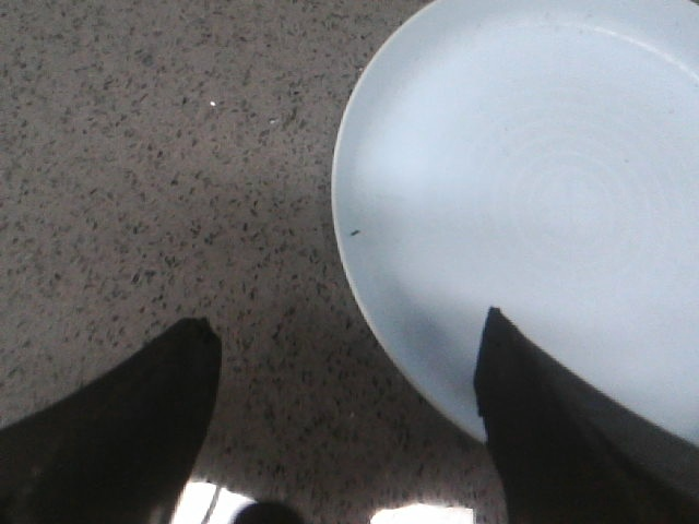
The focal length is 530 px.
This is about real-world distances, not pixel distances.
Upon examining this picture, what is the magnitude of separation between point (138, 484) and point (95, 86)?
0.589 feet

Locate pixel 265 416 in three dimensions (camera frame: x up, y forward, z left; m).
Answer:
(-0.061, 0.183, 0.029)

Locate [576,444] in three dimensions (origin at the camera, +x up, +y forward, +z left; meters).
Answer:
(-0.030, 0.077, -0.032)

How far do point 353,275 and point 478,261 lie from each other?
0.171 ft

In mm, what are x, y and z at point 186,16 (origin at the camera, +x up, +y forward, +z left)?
(93, 226, 69)

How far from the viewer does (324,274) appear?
198 mm

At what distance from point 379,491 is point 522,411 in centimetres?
10.3

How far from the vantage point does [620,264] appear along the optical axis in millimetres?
203

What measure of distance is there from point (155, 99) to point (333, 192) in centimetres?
8.8

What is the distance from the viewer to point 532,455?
8.9 centimetres

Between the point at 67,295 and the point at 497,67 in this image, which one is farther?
the point at 497,67

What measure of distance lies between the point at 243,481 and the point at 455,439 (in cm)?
7.3

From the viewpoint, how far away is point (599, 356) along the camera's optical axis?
0.193 m

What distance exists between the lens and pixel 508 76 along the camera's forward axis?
8.79 inches

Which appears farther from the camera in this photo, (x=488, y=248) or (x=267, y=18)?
(x=267, y=18)

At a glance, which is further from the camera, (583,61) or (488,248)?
(583,61)

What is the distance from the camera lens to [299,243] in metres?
0.201

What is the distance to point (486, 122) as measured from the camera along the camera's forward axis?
21.7 centimetres

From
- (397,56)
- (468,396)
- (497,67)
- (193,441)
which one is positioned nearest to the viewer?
(193,441)

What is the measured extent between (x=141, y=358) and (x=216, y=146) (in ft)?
0.438

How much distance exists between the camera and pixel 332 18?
23.0cm

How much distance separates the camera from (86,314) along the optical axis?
7.49 inches

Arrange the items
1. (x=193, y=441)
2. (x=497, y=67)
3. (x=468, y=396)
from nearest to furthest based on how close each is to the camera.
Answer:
(x=193, y=441) < (x=468, y=396) < (x=497, y=67)
